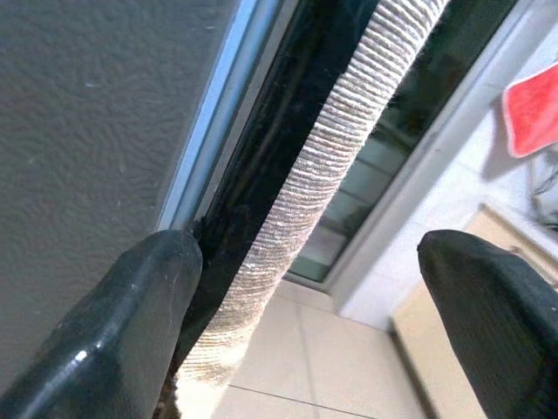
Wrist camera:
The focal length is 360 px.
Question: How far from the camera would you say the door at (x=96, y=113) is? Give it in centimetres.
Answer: Approx. 8.8cm.

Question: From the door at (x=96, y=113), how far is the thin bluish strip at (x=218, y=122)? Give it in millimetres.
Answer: Approx. 30mm.

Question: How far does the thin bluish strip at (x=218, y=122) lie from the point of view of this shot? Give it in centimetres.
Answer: Approx. 8.9cm.

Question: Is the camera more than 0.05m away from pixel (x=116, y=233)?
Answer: Yes.

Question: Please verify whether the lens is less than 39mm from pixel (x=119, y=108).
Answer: No.

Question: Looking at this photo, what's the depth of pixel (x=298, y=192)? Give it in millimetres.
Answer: Approx. 95mm.

